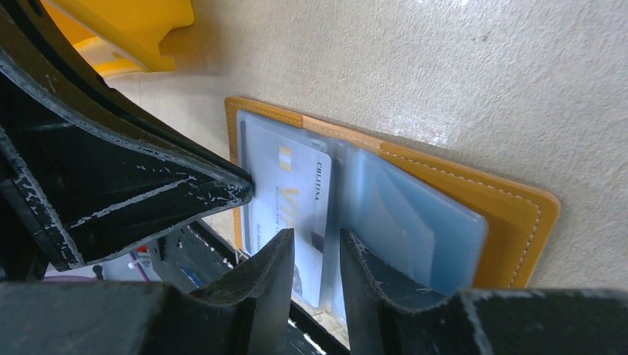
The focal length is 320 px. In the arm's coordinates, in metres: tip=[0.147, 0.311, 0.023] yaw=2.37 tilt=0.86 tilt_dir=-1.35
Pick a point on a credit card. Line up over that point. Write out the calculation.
Credit card: at (289, 168)
Going straight down, the gripper lands at: (319, 236)
Gap right in the image ≈ -0.019 m
Gap up in the image ≈ 0.029 m
Image right, in the arm's axes = (cos(yaw), sin(yaw)) = (cos(2.37), sin(2.37)) = (-0.717, 0.697)
Image up, in the arm's axes = (-sin(yaw), cos(yaw)) = (-0.697, -0.717)
Move = gap right × image right + gap up × image up = -0.019 × (-0.717, 0.697) + 0.029 × (-0.697, -0.717) = (-0.007, -0.034) m
New position = tip + move = (0.147, 0.311) + (-0.007, -0.034) = (0.140, 0.277) m
Distance to move = √((-0.007)² + (-0.034)²) = 0.035 m
Already lined up (within 0.02 m)? 0.035 ≥ 0.02, so no
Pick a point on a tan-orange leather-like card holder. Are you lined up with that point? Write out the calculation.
Tan-orange leather-like card holder: at (520, 208)
Going straight down, the gripper lands at: (319, 236)
Gap right in the image ≈ 0.074 m
Gap up in the image ≈ 0.036 m
Image right, in the arm's axes = (cos(yaw), sin(yaw)) = (cos(2.37), sin(2.37)) = (-0.717, 0.697)
Image up, in the arm's axes = (-sin(yaw), cos(yaw)) = (-0.697, -0.717)
Move = gap right × image right + gap up × image up = 0.074 × (-0.717, 0.697) + 0.036 × (-0.697, -0.717) = (-0.078, 0.026) m
New position = tip + move = (0.147, 0.311) + (-0.078, 0.026) = (0.069, 0.337) m
Distance to move = √((-0.078)² + 0.026²) = 0.082 m
Lined up (within 0.02 m)? 0.082 ≥ 0.02, so no
